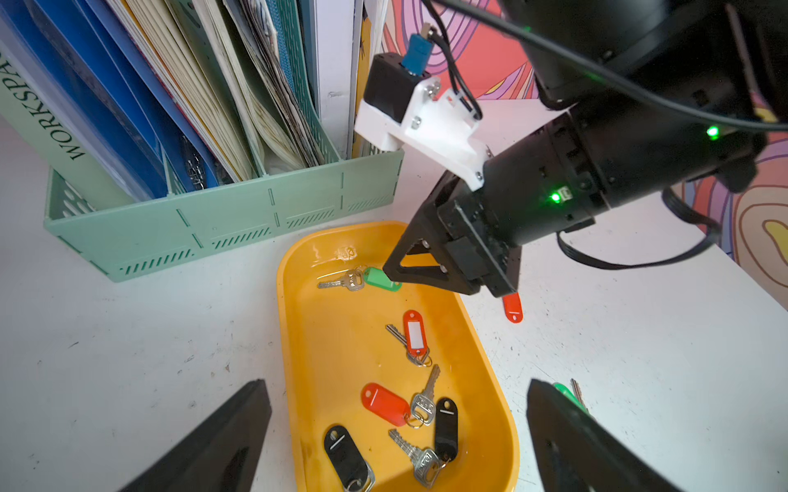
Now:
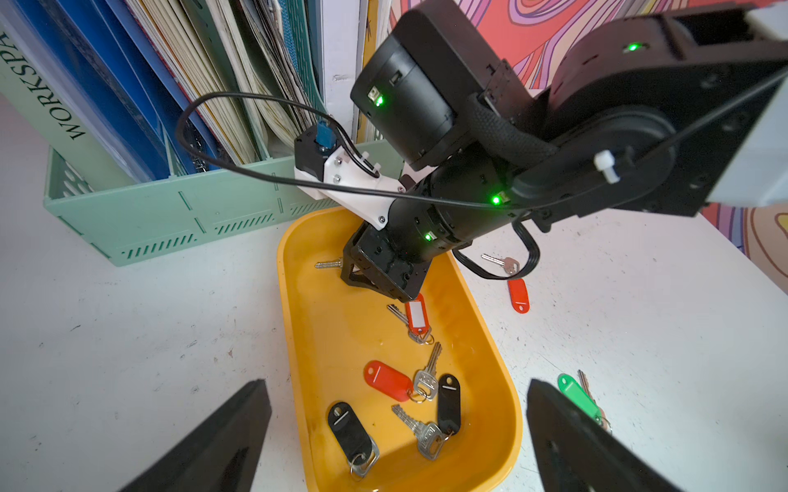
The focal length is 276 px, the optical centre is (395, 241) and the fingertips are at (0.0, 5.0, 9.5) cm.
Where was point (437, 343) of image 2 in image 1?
[435, 365]
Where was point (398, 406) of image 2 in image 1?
[395, 431]
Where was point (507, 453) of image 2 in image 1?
[505, 482]
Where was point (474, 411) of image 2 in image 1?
[472, 437]
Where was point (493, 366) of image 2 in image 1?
[488, 387]
